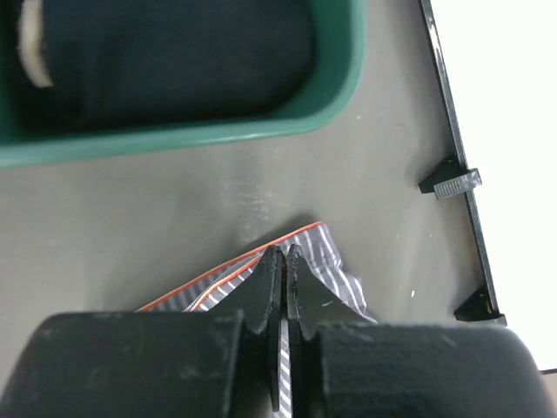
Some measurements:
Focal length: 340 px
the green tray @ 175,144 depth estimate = 10.4 centimeters
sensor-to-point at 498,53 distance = 20.0 centimeters
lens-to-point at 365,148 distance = 23.5 centimeters
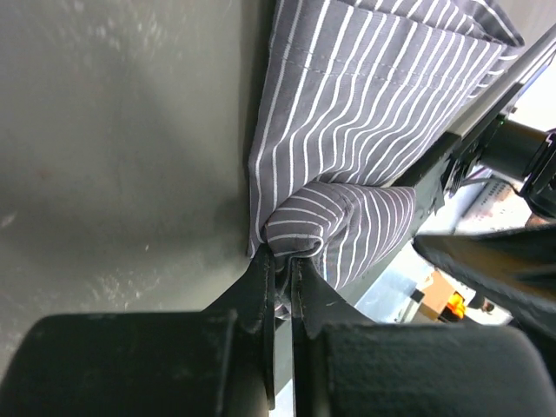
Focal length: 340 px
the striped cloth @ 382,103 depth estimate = 13.6 centimeters
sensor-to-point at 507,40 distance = 16.1 centimeters
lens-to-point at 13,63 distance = 6.1 centimeters
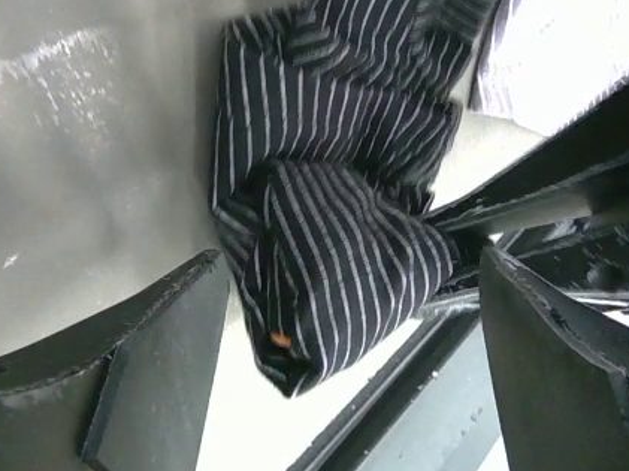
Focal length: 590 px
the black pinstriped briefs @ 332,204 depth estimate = 16.8 centimeters
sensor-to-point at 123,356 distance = 8.7 centimeters
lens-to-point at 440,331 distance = 33.1 centimeters
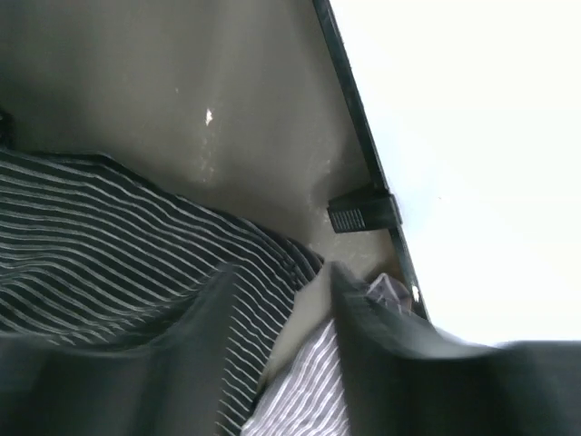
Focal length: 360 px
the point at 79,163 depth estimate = 15.7 centimeters
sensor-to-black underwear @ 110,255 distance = 17.4 centimeters
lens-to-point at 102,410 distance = 4.6 centimeters
